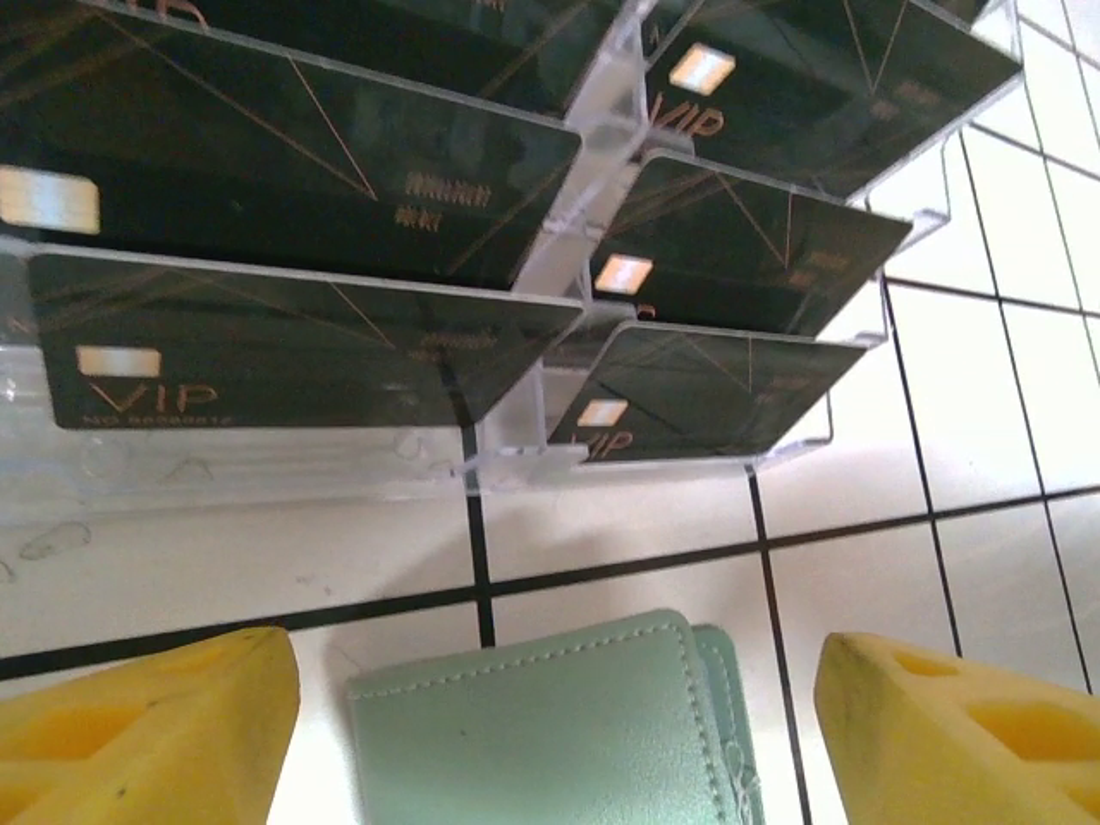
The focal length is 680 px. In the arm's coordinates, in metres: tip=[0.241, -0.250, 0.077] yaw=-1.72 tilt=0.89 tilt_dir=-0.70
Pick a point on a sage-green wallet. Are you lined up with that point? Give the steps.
Sage-green wallet: at (612, 722)
Where the gripper would land if lowered vertically: (384, 638)
Error right in the picture ≈ 0.033 m
Error up in the picture ≈ -0.014 m
Picture right, in the arm's axes = (cos(yaw), sin(yaw)) = (cos(-1.72), sin(-1.72)) = (-0.149, -0.989)
Picture up, in the arm's axes = (-sin(yaw), cos(yaw)) = (0.989, -0.149)
Move = error right * picture right + error up * picture up = 0.033 * (-0.149, -0.989) + (-0.014) * (0.989, -0.149) = (-0.019, -0.031) m
New position = tip + move = (0.241, -0.250) + (-0.019, -0.031) = (0.222, -0.281) m
Distance to move = sqrt((-0.019)^2 + (-0.031)^2) = 0.036 m
Lined up (within 0.02 m)? 0.036 >= 0.02, so no
